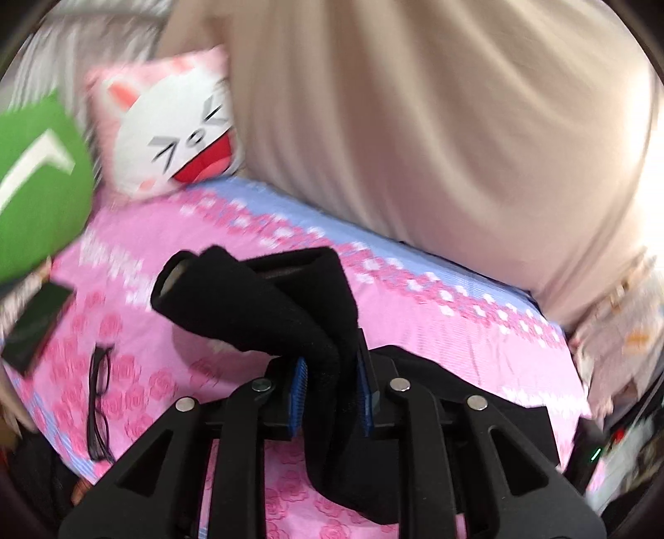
1. Between the bed at (435,315) and the beige drape at (435,124), which is nearer the lens? Use a full sentence.
Comparing how far the beige drape at (435,124) and the bed at (435,315) are from the camera, the nearer is the beige drape.
2. Relative to the spot at (409,81), how far back does the spot at (362,162) sit in cm? Round it. Use a full sentence.
Compared with the spot at (409,81), the spot at (362,162) is farther from the lens by 16 centimetres.
3. Between the pink cartoon rabbit at (174,132) and the spot at (231,169), which is nearer the lens? Use a full sentence.
From the camera's viewpoint, the closer of the spot at (231,169) and the pink cartoon rabbit at (174,132) is the pink cartoon rabbit at (174,132).
4. Distance of the spot at (231,120) from the lens in cm? Round it. Use a full sentence.
The range from the camera to the spot at (231,120) is 52 centimetres.
